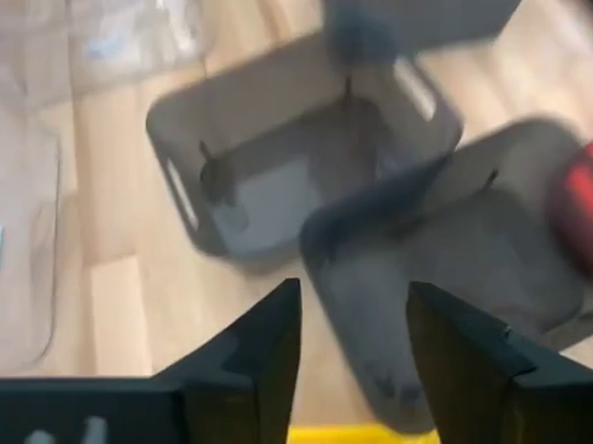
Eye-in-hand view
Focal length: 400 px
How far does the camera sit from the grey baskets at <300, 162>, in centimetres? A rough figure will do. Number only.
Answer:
36
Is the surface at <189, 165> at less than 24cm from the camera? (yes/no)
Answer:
no
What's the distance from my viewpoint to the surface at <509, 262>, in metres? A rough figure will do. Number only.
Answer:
0.30
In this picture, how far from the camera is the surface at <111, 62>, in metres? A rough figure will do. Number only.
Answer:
0.43
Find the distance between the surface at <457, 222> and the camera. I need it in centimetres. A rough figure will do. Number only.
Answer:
32
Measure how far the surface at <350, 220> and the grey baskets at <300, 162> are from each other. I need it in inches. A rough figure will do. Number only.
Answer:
3
